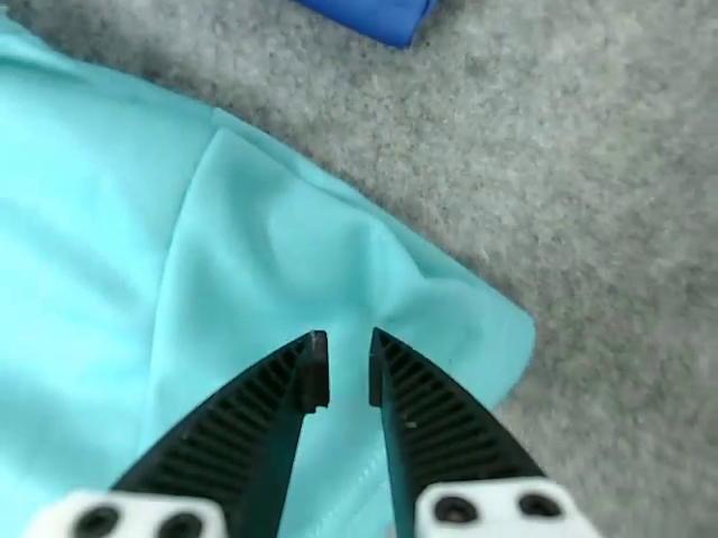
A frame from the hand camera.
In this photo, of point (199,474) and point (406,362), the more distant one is point (406,362).
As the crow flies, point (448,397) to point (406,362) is 1.6 cm.
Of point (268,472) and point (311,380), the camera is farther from point (311,380).
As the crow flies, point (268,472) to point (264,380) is 2.3 cm.
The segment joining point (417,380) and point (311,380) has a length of 2.7 cm.
